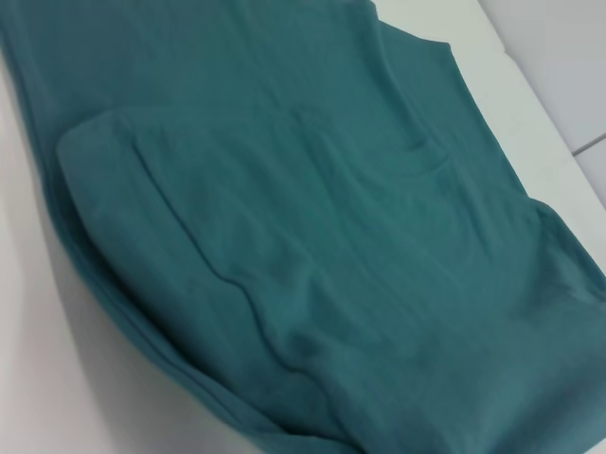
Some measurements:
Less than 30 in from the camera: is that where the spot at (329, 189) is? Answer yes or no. Yes.
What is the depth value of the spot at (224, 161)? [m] 0.330 m.
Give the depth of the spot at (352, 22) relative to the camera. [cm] 55.6 cm.
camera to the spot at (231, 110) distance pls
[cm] 36.0 cm.
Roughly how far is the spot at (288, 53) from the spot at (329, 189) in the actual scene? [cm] 12.8 cm.
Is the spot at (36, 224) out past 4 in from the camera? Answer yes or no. Yes.
